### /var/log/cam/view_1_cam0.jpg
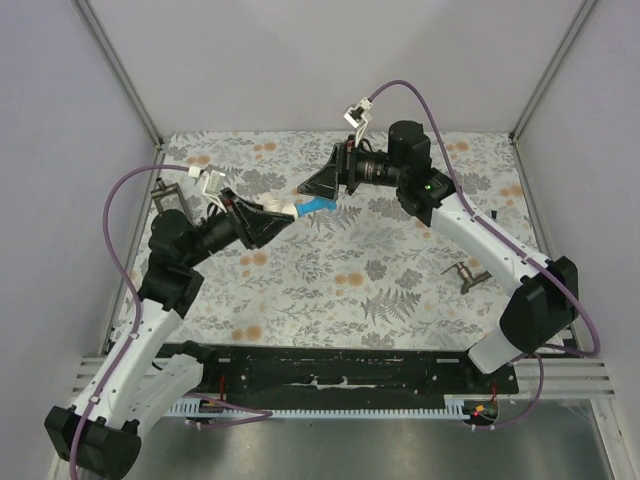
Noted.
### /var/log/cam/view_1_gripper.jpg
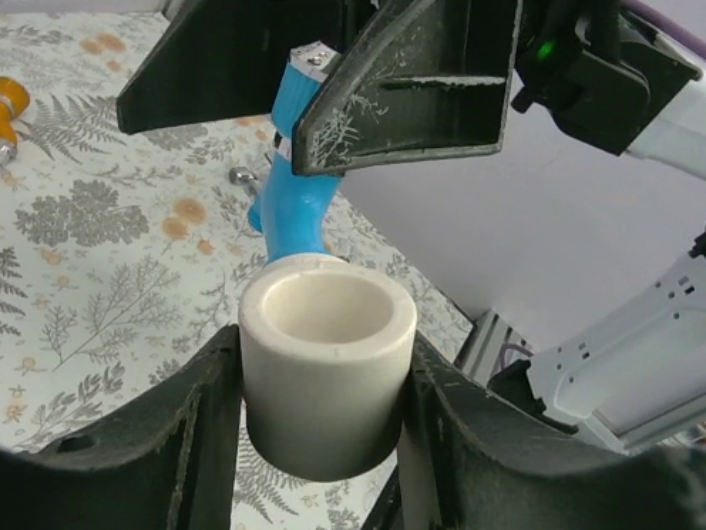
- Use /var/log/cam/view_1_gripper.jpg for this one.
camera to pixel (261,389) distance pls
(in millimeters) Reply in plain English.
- It's 104 mm away.
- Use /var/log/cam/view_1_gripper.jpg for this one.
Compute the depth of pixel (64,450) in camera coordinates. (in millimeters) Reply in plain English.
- Roughly 67 mm.
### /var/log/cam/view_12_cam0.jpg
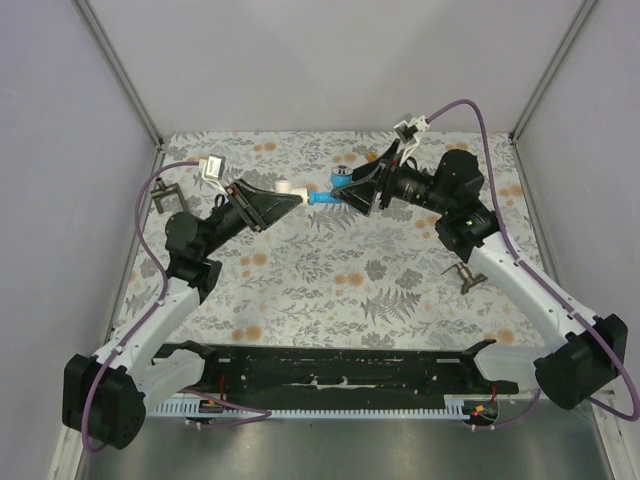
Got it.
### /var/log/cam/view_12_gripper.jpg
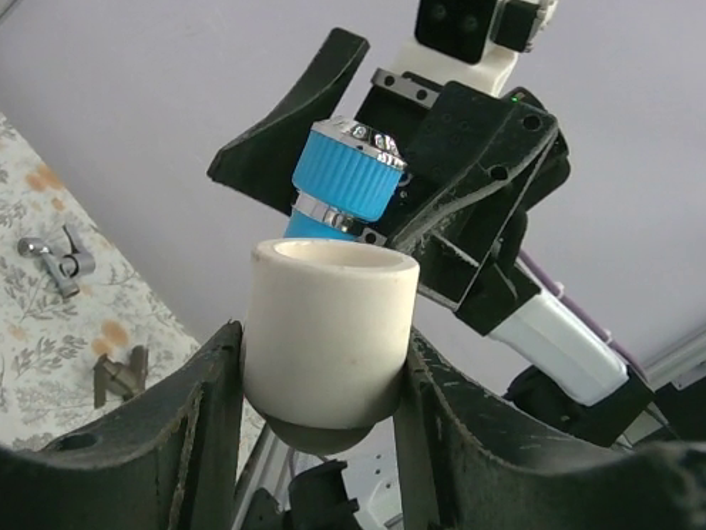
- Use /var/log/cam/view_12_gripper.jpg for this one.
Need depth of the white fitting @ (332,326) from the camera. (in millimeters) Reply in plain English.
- The white fitting @ (332,326) sits about 101 mm away.
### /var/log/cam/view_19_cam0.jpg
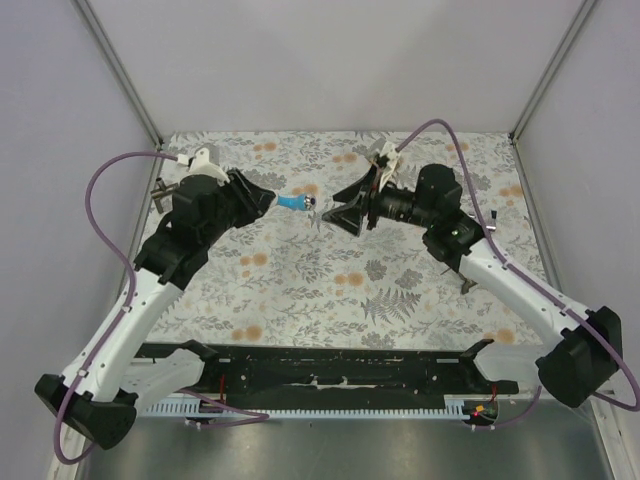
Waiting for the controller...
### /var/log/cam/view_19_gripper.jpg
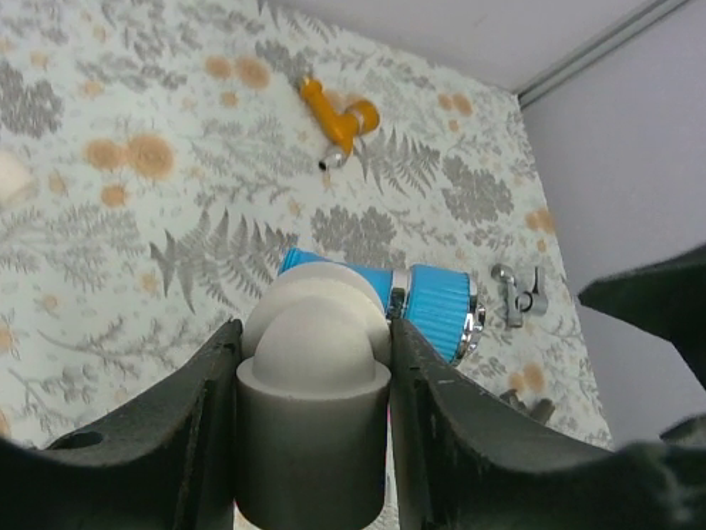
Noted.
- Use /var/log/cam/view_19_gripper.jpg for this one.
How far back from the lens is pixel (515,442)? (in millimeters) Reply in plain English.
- The depth is 73 mm.
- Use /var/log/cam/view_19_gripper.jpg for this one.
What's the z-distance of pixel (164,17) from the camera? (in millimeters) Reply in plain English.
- 558 mm or so.
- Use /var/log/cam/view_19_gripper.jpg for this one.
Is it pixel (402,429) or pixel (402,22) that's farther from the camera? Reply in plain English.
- My answer is pixel (402,22).
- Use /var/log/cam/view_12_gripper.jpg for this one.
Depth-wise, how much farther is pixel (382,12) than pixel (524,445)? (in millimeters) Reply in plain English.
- 686 mm behind.
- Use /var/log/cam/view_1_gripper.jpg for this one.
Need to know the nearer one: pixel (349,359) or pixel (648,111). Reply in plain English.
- Pixel (349,359) is in front.
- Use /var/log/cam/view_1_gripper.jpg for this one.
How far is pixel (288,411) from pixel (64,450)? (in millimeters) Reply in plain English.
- Looks like 43 mm.
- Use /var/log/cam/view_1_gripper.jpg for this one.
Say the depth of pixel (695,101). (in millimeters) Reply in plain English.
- The camera is 307 mm from pixel (695,101).
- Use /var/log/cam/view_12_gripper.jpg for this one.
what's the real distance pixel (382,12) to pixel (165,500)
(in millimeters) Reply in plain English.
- Around 790 mm, point to point.
